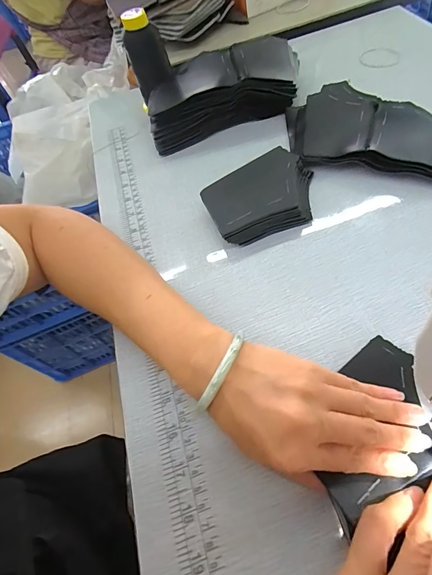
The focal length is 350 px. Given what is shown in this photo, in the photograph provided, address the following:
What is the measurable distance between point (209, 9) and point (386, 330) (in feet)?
1.759

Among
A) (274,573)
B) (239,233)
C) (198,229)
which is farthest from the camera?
(198,229)

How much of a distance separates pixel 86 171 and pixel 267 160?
0.405m

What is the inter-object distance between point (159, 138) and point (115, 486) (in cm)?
39.3

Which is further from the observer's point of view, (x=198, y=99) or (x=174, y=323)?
(x=198, y=99)

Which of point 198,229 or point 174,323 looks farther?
point 198,229

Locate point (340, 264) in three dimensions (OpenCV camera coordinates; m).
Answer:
(0.115, -0.023, 0.314)

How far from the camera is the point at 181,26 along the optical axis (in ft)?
1.643

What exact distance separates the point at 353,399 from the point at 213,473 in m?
0.109

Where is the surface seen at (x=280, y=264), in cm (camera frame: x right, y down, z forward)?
(6.1, -2.4, 32.8)

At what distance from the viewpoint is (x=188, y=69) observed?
43.0 centimetres

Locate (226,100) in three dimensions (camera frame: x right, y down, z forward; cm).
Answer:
(1.3, -22.6, 40.2)

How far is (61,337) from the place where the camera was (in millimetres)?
959

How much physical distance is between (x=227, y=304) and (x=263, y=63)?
0.307 metres

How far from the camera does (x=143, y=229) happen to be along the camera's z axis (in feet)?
1.264

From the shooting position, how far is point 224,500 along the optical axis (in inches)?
9.83

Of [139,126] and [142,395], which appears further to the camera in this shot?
[139,126]

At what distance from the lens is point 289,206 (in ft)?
1.071

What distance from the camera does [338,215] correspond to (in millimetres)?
339

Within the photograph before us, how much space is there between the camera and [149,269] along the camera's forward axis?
11.99 inches

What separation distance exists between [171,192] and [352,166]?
203 millimetres

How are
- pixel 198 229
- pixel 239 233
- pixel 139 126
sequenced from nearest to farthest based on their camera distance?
1. pixel 239 233
2. pixel 198 229
3. pixel 139 126

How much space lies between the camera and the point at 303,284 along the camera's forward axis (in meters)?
0.313
